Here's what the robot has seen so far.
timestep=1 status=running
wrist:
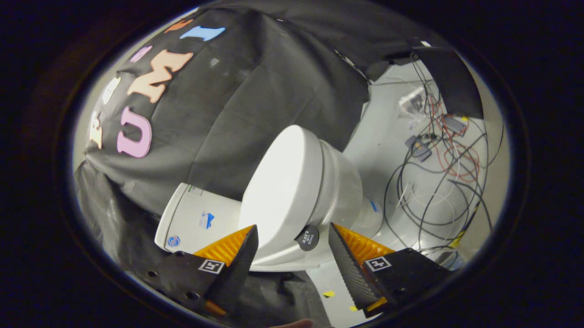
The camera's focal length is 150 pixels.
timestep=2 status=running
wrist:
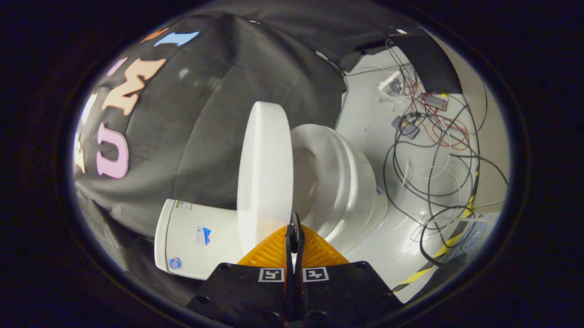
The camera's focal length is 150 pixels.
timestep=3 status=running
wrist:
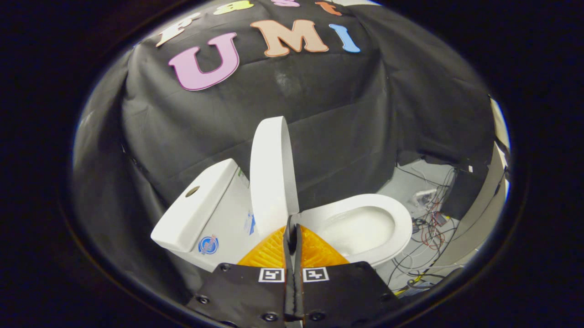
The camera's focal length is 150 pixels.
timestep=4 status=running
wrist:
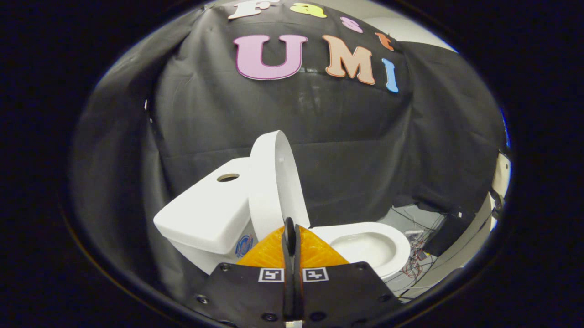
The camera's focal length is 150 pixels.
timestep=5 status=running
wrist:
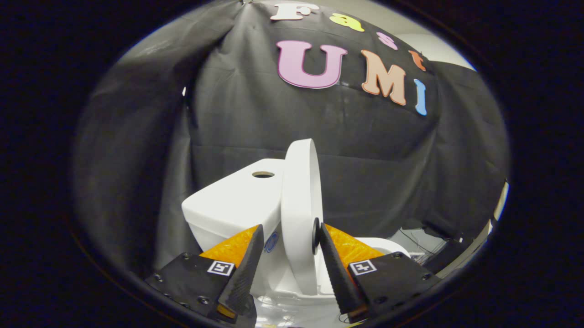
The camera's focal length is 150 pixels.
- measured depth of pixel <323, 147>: 605 mm
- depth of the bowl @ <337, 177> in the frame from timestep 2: 203 mm
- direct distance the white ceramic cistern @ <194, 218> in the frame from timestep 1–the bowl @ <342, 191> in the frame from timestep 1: 470 mm
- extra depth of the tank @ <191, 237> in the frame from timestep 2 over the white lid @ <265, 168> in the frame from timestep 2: 188 mm
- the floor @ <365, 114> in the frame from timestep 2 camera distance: 619 mm
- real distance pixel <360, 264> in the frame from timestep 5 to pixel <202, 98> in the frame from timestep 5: 638 mm
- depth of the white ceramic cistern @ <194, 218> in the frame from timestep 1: 393 mm
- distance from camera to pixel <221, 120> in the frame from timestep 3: 492 mm
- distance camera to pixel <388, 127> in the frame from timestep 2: 505 mm
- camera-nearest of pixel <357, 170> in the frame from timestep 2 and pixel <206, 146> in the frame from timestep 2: pixel <357, 170> in the frame from timestep 2
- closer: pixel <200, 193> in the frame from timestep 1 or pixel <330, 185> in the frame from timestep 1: pixel <330, 185> in the frame from timestep 1
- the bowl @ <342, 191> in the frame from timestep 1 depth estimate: 227 mm
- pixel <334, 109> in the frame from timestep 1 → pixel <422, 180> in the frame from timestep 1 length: 572 mm
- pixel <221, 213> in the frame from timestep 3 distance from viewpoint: 268 mm
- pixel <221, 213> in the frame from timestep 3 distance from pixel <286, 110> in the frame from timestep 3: 504 mm
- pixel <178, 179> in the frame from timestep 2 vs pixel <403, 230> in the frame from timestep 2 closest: pixel <403, 230> in the frame from timestep 2
